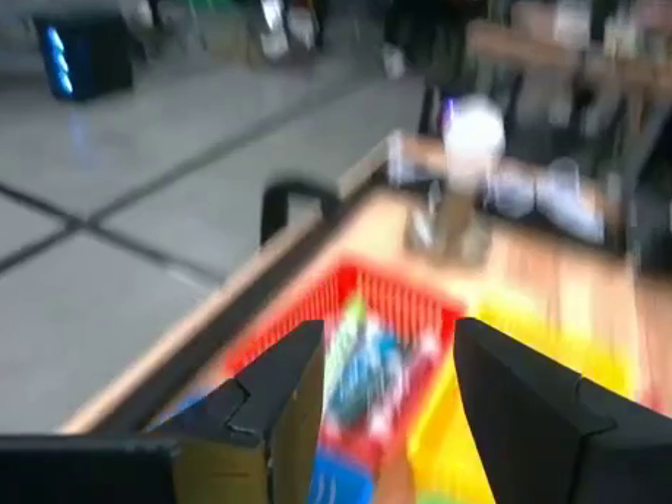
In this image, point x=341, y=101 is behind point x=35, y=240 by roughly 1.78 meters.
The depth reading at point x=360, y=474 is 0.24 meters.
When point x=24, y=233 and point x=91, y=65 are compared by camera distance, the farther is point x=91, y=65.
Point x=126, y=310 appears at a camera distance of 1.62 meters.
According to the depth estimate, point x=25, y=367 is 1.40 meters from the camera.
